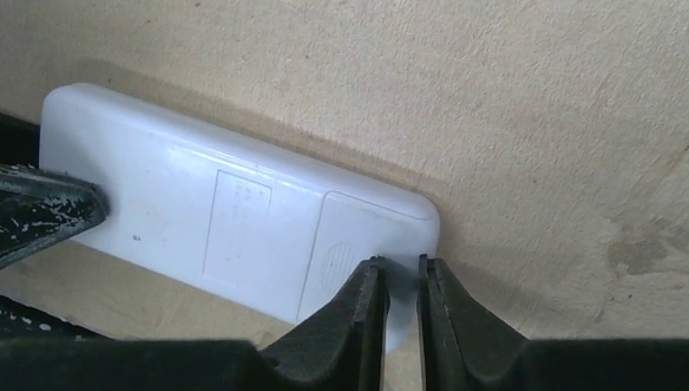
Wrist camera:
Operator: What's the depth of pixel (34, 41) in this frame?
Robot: ~0.196 meters.
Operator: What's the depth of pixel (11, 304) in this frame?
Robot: ~0.245 meters.
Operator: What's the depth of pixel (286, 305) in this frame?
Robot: ~0.171 meters.
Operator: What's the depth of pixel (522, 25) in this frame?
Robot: ~0.134 meters.
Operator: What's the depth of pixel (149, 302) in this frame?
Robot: ~0.215 meters.
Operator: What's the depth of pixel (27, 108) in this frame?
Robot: ~0.207 meters.
